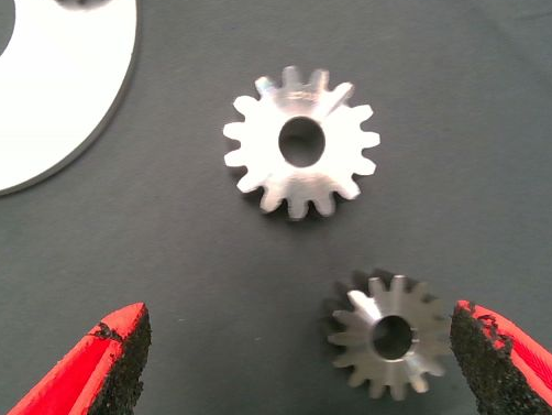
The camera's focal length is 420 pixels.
What is the distance between the camera and the small silvery smaller gear located at (389,336)?

15.1 centimetres

Farther one, point (532,170) or point (538,406)?

point (532,170)

Give me the depth of point (385,152).

16.4 centimetres

depth of point (438,77)

16.6 centimetres

Please tell me the depth of point (183,224) as seen from the camera.

16.0 centimetres

